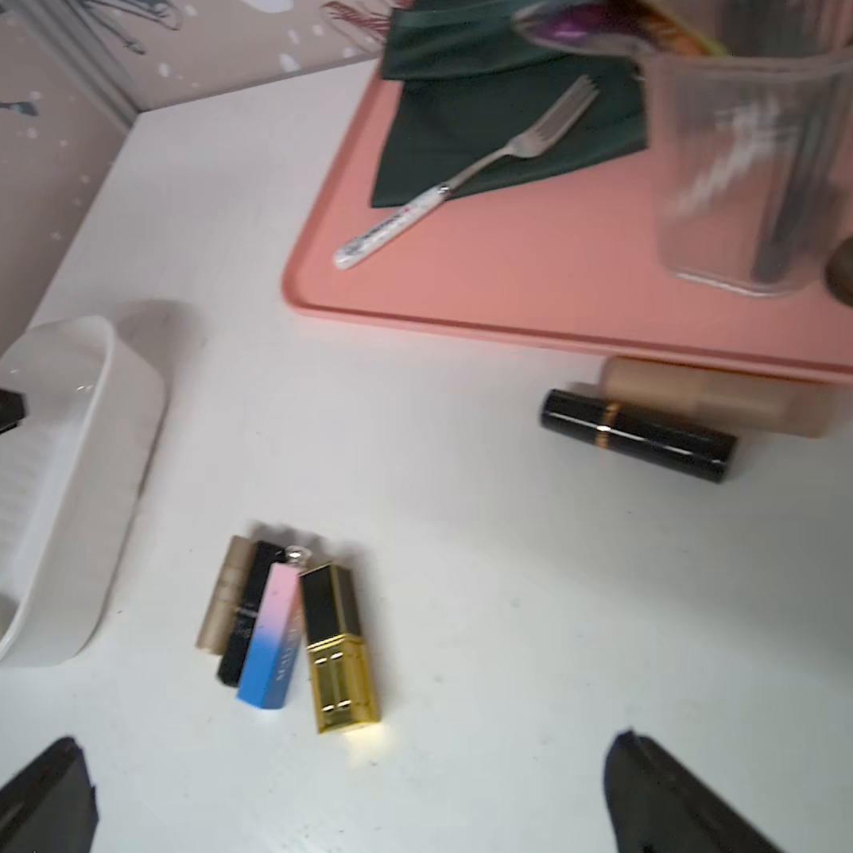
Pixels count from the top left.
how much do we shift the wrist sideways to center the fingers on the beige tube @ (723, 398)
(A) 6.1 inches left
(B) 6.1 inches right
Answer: B
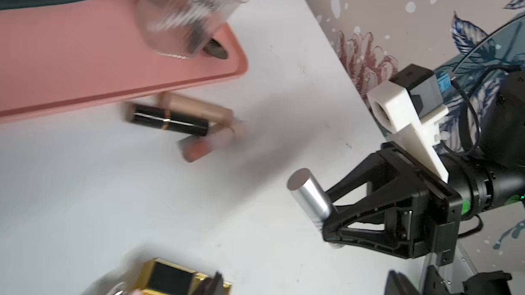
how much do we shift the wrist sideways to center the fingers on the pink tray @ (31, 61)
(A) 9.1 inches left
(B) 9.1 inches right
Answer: A
